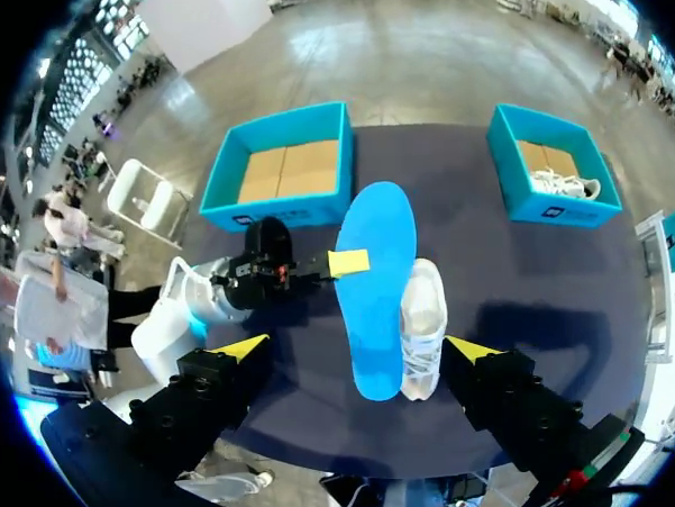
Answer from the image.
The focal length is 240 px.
Prompt: So how far away from us is the shoe at (422, 327) in this picture? A rough figure will do.
Response: 393 mm

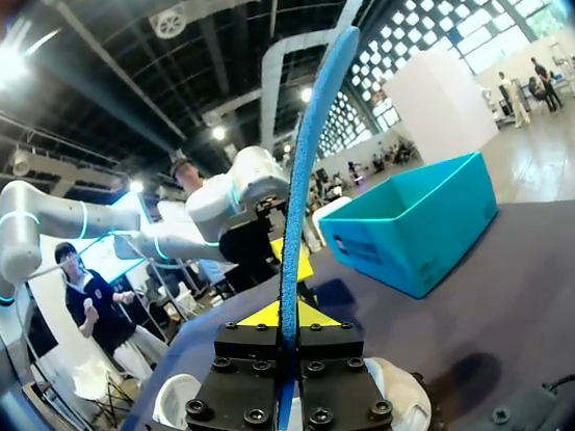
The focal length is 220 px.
Prompt: So how far away from us is the point at (463, 205) in this picture? A rough figure will do.
Response: 286 mm

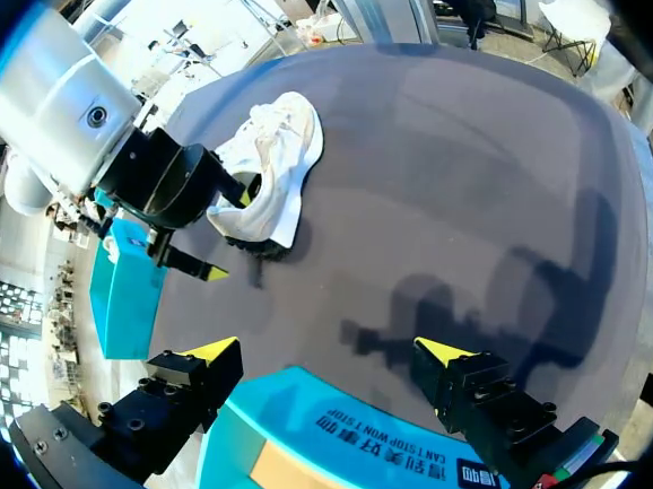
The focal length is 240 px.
Prompt: So how far away from us is the point at (289, 122) in this picture? A rough figure will do.
Response: 322 mm

